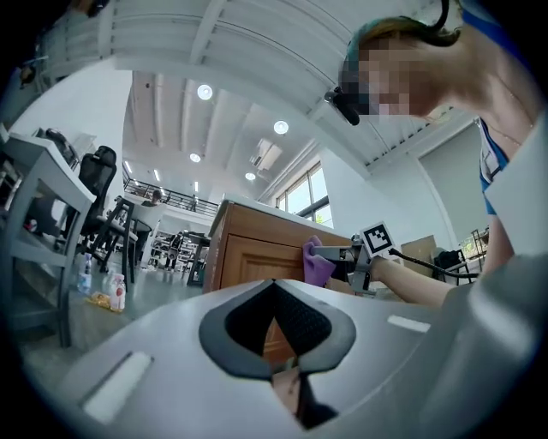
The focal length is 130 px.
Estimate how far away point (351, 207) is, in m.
3.020
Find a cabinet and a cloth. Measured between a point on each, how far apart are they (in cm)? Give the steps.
Cabinet: at (248, 258), depth ≈ 27.2 cm
Cloth: at (316, 261), depth ≈ 28.9 cm
Difference in the image plane ≈ 15.6 cm
Depth difference = 28.9 - 27.2 = 1.7 cm
Total distance = sqrt(difference in the image plane^2 + depth difference^2) = sqrt(15.6^2 + 1.7^2) = 15.7 cm
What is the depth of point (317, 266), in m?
0.286
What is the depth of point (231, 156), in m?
6.513
